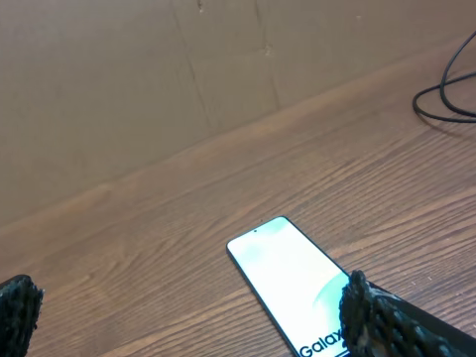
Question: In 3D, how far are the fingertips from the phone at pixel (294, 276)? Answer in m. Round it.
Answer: About 0.22m.

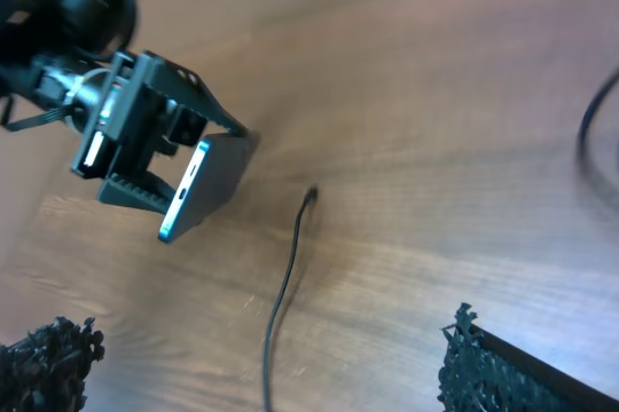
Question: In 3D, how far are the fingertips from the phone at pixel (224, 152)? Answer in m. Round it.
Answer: About 0.17m.

